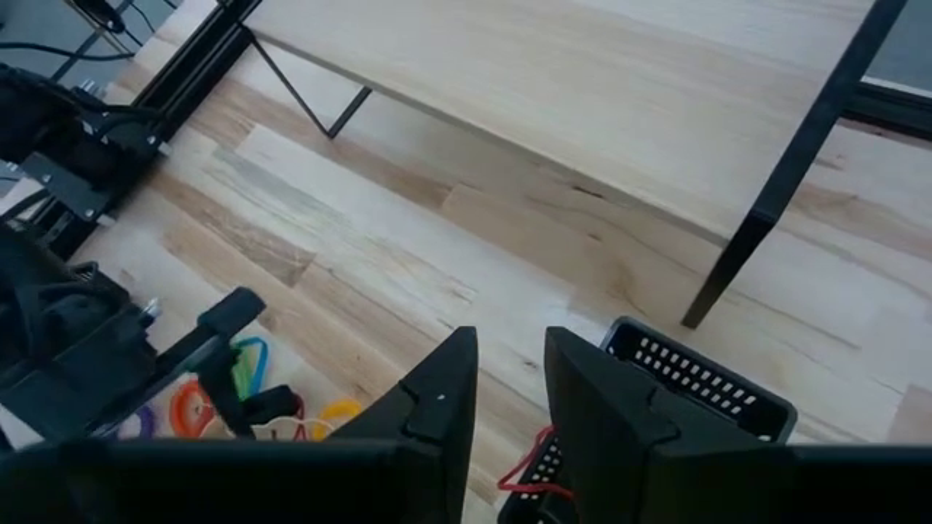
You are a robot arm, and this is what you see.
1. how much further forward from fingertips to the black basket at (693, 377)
16.8 cm.
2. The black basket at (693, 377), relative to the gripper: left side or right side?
Right.
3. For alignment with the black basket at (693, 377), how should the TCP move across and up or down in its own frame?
Right by 13.8 cm, down by 12.3 cm.
